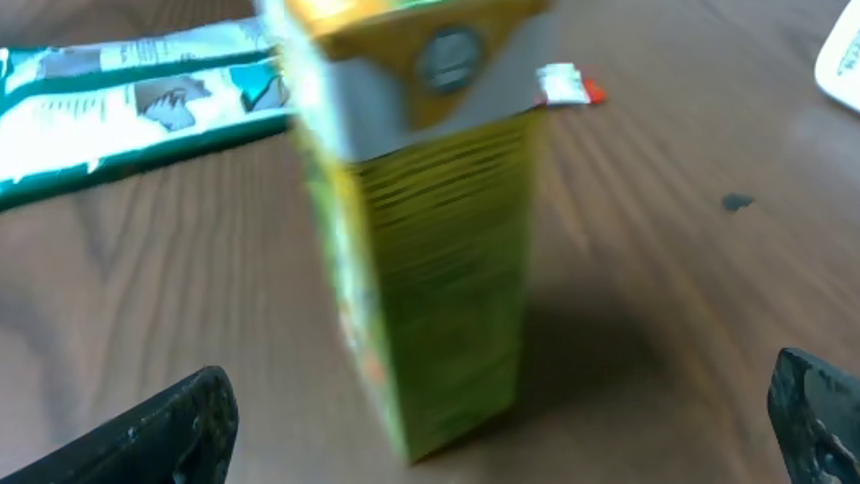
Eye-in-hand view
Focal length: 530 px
If a crop mistakenly cut the green pack located at column 91, row 114 out of the photo, which half was removed, left or right? -> Left
In normalised coordinates running from -1 at the left edge to +1 at the right edge, is the green pack located at column 91, row 114's horizontal coordinate positive or negative? -> Negative
